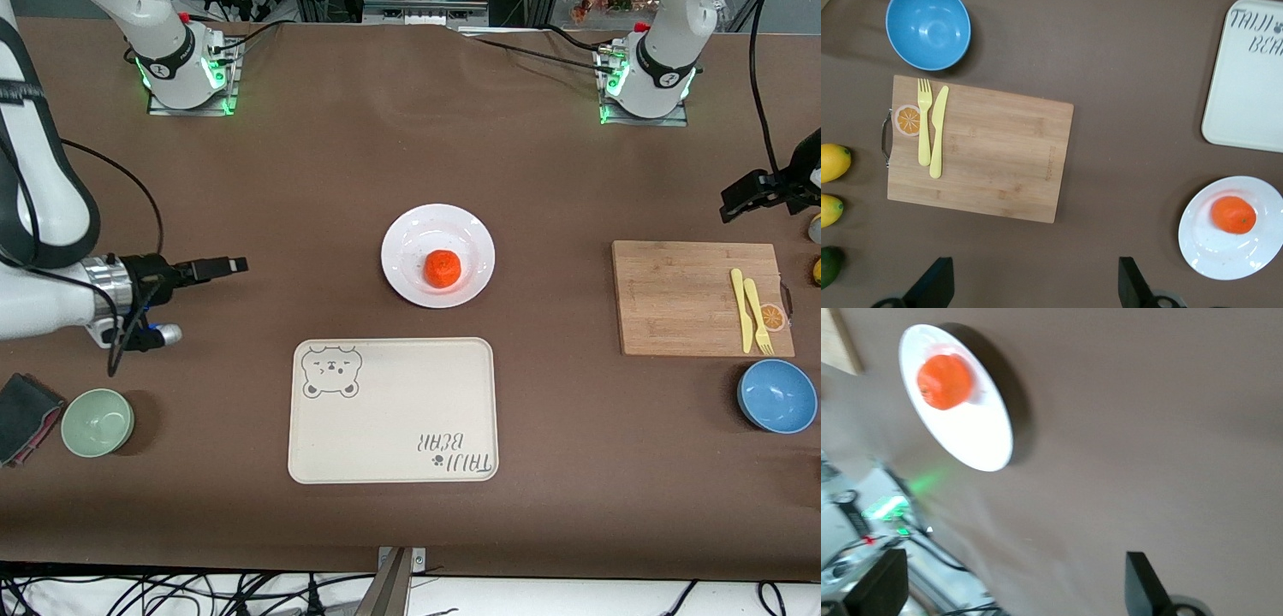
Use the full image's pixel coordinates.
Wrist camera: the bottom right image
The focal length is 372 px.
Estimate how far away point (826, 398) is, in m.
1.036
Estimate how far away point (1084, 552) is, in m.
0.549
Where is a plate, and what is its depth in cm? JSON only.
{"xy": [983, 439], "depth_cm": 54.8}
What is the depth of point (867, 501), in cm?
94.1
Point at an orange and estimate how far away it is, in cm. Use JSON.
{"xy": [945, 381], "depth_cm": 46.7}
